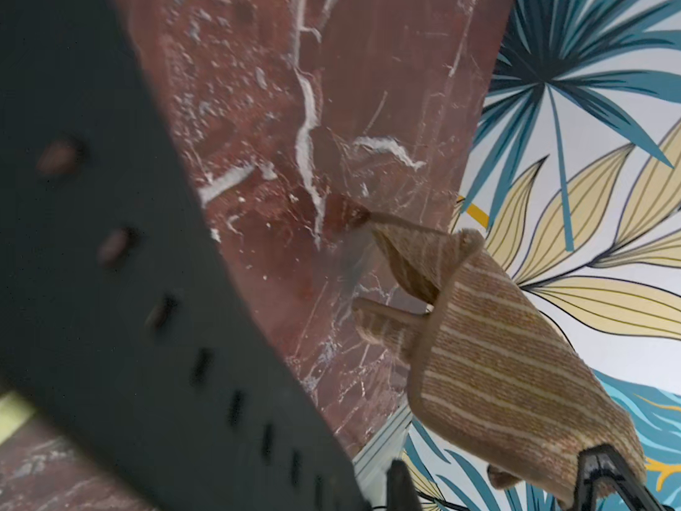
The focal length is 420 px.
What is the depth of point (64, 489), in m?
0.189
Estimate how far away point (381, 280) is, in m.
0.411
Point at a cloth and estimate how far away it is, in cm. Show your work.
Location: (502, 388)
Endpoints: (419, 419), (544, 316)
Span in pixels = sqrt((544 - 419)^2 + (419 - 316)^2) = 162 px
True span: about 8.7 cm
Distance = focal length * true span / span in pixels = 420 * 8.7 / 162 = 22.6 cm
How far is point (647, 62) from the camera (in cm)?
45.3
